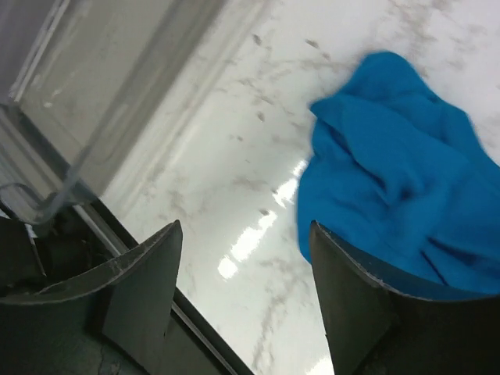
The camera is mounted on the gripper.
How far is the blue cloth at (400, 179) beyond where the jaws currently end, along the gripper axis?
79 millimeters
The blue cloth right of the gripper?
yes
